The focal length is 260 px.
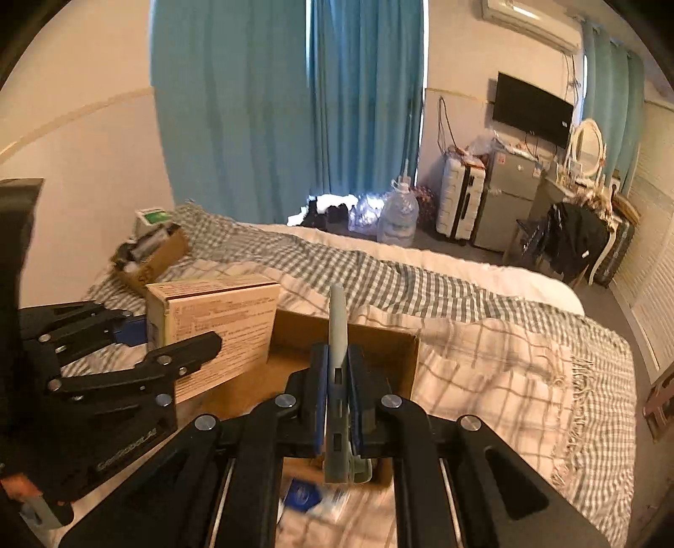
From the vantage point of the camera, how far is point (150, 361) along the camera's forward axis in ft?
0.325

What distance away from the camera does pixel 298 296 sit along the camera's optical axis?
46.5 centimetres

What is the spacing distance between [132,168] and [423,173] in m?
2.086

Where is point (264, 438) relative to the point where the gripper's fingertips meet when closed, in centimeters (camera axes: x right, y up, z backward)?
(-2.1, -0.7, 6.8)

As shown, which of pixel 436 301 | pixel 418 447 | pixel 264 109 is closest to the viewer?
pixel 418 447

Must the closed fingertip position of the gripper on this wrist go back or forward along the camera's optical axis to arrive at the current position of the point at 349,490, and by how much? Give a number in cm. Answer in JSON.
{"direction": "forward", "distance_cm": 11.7}

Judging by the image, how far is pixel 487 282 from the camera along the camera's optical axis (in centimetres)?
61.9

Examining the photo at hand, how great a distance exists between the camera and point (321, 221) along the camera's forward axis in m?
2.045

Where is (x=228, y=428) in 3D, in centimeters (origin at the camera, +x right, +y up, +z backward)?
(-3.5, -4.7, -6.8)

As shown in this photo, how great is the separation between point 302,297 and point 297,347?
0.108 metres

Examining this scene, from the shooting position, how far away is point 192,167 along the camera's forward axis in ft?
3.063

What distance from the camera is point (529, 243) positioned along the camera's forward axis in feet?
3.460

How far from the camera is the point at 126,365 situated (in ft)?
1.041

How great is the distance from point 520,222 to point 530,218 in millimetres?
455

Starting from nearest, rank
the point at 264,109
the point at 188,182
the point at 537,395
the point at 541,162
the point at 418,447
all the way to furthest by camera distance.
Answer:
1. the point at 418,447
2. the point at 537,395
3. the point at 188,182
4. the point at 264,109
5. the point at 541,162

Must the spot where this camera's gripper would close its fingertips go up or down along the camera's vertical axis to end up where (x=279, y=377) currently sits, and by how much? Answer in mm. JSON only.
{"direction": "down", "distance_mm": 107}

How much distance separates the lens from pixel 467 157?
60.95 inches

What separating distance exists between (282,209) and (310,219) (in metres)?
0.265

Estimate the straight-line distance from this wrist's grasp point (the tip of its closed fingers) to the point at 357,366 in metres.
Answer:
0.029

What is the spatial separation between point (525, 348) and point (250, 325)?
0.409 m

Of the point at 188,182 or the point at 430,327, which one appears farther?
the point at 188,182

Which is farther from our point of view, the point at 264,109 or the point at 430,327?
the point at 264,109

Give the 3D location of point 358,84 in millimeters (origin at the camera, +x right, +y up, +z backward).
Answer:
(178, 1644, -1691)

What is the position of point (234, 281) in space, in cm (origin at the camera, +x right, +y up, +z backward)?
(-7.0, 0.0, -16.9)

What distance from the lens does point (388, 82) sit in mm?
1632

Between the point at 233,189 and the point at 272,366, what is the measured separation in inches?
46.97

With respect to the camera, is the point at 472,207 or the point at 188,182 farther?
the point at 472,207
